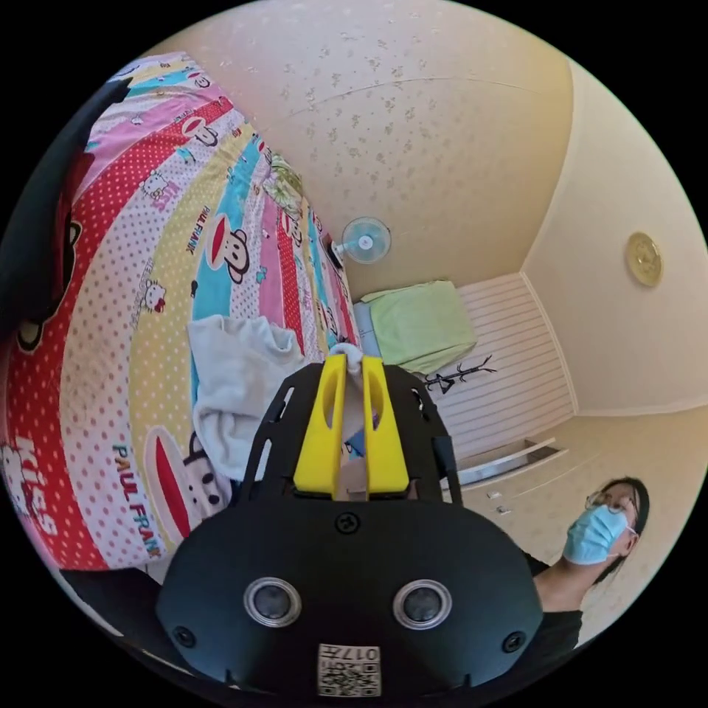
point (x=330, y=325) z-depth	104 cm
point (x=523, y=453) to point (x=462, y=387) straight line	112 cm
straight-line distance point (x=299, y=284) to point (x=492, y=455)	281 cm
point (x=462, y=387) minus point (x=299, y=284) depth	158 cm
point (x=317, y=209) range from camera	130 cm
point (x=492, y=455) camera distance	216 cm
